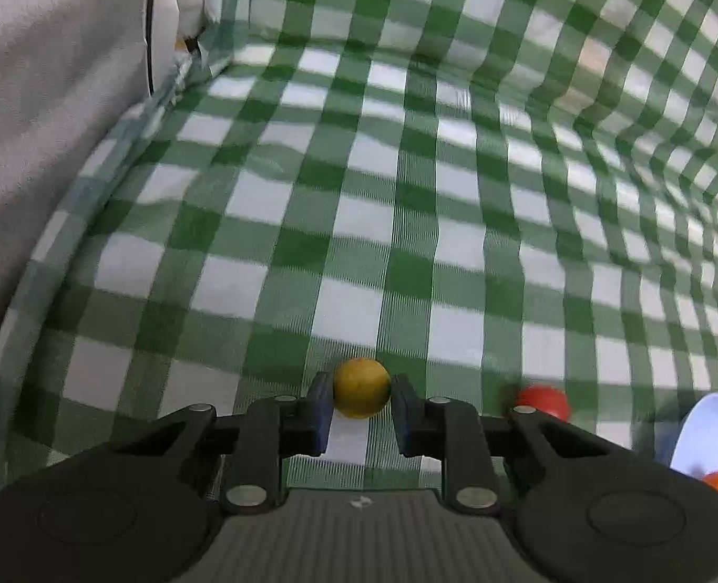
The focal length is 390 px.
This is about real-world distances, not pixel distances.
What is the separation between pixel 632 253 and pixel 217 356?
0.330 m

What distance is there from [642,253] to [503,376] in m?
0.207

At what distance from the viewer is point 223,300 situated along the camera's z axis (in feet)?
0.610

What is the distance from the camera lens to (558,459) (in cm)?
6.6

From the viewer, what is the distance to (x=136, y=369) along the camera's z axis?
0.160 meters

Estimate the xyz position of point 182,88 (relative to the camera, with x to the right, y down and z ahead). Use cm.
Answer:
(-13.9, -15.9, 25.3)

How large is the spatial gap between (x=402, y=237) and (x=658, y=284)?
24.4cm

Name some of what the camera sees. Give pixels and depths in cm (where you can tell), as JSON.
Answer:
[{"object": "pale blue plate", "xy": [711, 440]}, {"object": "small yellow fruit", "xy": [361, 387], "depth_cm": 14.3}, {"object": "red fruit", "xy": [544, 401]}, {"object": "green checked cloth", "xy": [427, 209], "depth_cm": 24.4}]

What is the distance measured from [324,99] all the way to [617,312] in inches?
10.94

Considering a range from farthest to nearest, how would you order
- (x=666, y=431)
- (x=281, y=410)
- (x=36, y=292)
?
1. (x=666, y=431)
2. (x=36, y=292)
3. (x=281, y=410)

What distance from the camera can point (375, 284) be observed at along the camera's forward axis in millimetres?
210

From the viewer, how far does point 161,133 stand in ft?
0.753

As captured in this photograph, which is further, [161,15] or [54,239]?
[161,15]

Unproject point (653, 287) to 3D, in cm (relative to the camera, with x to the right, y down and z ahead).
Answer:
(25.3, -0.3, 26.6)

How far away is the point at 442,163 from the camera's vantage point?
272 mm

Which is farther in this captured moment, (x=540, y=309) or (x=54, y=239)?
(x=540, y=309)

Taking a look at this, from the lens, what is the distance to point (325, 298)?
0.655 ft

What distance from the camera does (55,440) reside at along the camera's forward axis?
132 millimetres
